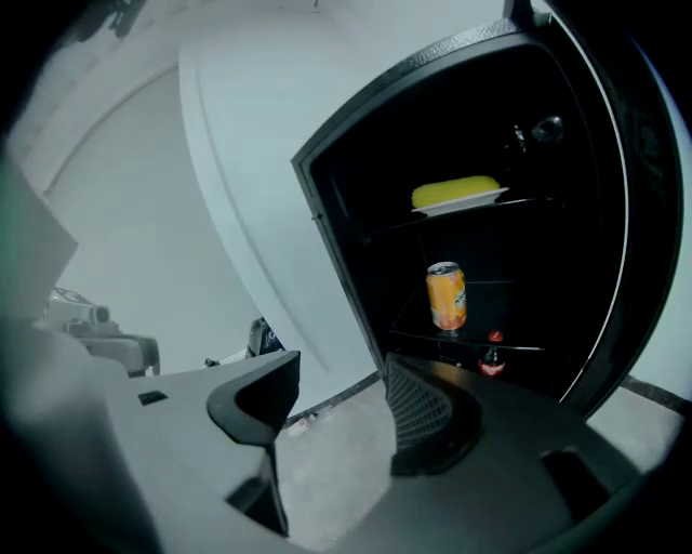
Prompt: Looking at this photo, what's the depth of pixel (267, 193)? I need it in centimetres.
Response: Maybe 55.3cm.

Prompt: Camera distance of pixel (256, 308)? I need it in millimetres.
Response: Somewhere near 858mm.

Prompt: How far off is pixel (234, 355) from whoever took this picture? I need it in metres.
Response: 0.846m from the camera.

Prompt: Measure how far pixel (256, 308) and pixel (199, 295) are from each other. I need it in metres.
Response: The distance is about 0.345m.

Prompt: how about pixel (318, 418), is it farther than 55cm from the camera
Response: Yes

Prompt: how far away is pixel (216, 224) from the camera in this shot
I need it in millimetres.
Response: I'd estimate 515mm.

